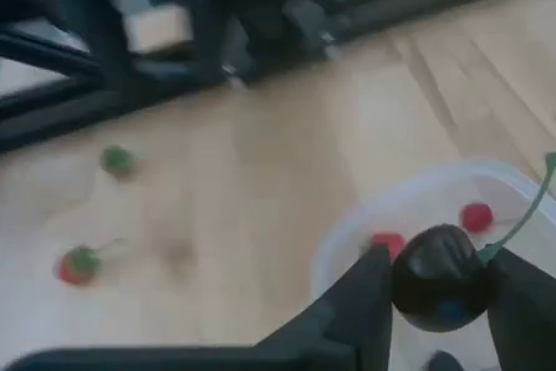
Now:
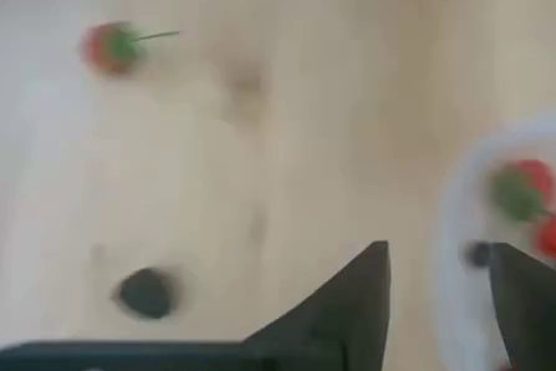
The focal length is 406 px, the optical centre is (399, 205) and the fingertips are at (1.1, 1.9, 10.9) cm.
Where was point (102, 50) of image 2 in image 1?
[72, 267]
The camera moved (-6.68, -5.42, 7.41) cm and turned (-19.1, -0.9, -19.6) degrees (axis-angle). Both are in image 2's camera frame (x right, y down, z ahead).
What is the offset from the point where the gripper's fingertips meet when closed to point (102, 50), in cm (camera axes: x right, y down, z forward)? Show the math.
Match in image 1: (72, 267)
Lens distortion: small
With the camera's turn undone = (72, 267) rotated by (19.1, 0.9, 19.6) degrees = (88, 15)
Disparity in y = 15 - 50 = -35 px
Pixels from centre = 15 - 205 = -190 px
Depth = (focal length * move down - pixels from centre * move ahead) / disparity = (406 * (-5.42) - (-190) * 7.41) / (-35) = (-2200.52 - (-1407.9)) / (-35) = -792.62 / (-35) = 22.6 cm
Right of the camera ~ -16.8 cm
Down from the camera ~ -8.7 cm
Offset = (right, down, depth) - fingertips = (-16.8, -8.7, 22.6) - (1.1, 1.9, 10.9) = (-17.9, -10.6, 11.7) cm
Would the fingertips close on that exact spot? no
